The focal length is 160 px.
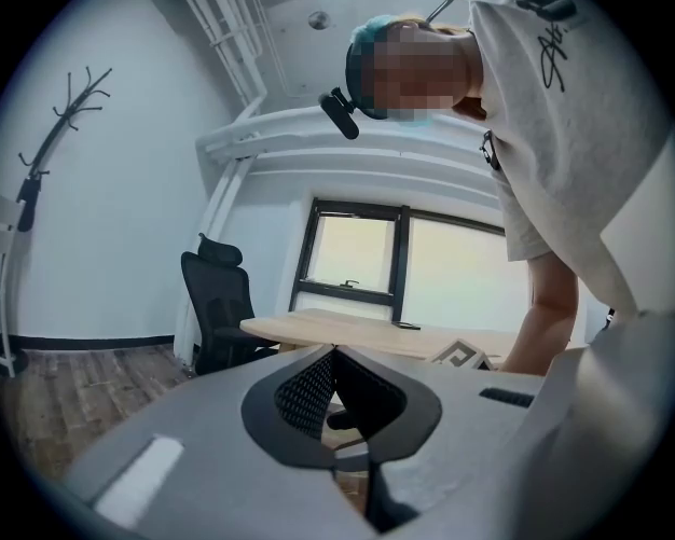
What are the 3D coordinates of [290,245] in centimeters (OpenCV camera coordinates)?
(-38.5, -20.3, 130.4)

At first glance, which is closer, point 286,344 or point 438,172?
point 286,344

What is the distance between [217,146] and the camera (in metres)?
1.195

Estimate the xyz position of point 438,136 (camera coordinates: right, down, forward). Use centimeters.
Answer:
(73.8, -97.4, 88.0)

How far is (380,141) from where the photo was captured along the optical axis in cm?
100.7

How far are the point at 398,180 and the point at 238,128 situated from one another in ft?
4.692

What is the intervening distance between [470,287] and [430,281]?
42.6cm

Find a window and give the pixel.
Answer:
(402,262)

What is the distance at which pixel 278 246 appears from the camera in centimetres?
129.6

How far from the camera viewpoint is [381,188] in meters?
1.279

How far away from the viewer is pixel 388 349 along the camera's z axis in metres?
0.392

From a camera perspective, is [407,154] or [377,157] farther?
[377,157]

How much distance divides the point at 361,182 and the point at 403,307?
3.810ft

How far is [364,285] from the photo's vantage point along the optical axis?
4.862ft

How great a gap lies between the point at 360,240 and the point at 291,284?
0.763 metres

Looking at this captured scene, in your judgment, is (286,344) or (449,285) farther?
(449,285)

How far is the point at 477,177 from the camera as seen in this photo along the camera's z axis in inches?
42.61

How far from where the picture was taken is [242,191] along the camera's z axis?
1499 mm

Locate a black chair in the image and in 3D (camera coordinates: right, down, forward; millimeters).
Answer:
(219, 306), at (-629, 198, 754)
